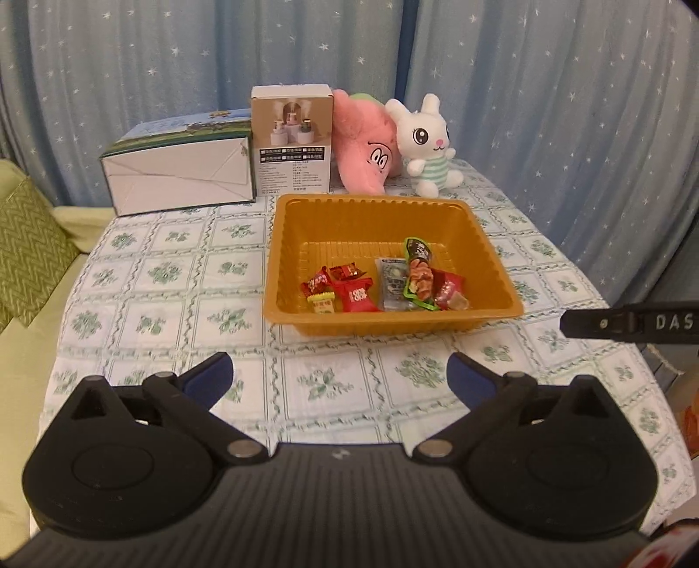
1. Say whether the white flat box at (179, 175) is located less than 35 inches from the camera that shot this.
yes
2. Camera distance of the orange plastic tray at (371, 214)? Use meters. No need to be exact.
0.44 meters
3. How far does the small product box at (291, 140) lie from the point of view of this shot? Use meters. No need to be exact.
0.50 meters
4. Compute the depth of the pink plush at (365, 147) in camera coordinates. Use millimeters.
536 millimeters
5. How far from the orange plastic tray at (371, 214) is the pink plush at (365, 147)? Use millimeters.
170 millimeters
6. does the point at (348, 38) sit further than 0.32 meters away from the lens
yes
